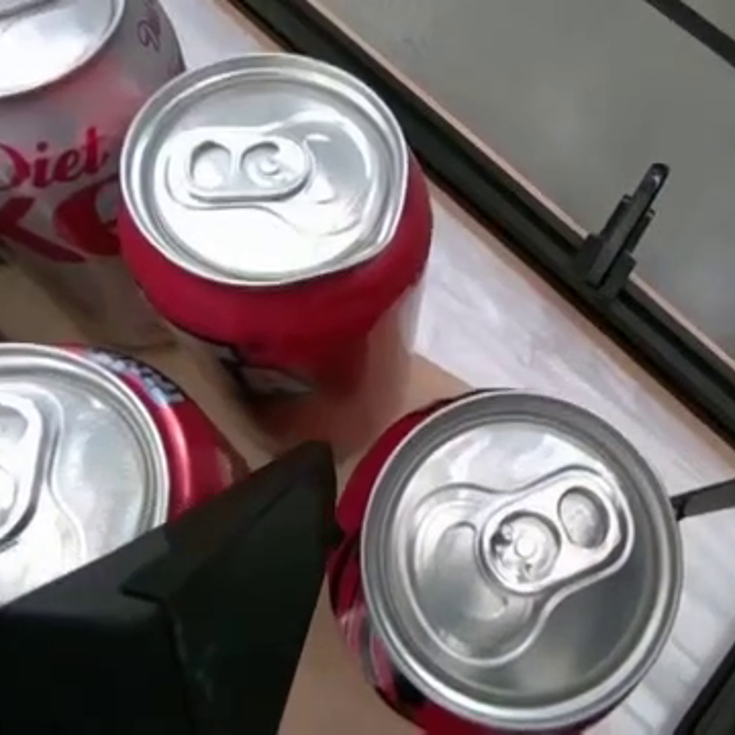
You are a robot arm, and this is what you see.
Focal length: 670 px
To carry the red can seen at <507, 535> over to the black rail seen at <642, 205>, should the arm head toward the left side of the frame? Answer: no
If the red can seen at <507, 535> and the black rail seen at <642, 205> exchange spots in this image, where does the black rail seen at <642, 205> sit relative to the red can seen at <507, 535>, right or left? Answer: left
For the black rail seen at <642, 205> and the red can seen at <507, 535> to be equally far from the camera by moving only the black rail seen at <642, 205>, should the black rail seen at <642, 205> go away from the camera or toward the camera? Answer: toward the camera
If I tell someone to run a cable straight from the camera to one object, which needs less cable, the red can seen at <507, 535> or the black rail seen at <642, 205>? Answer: the red can
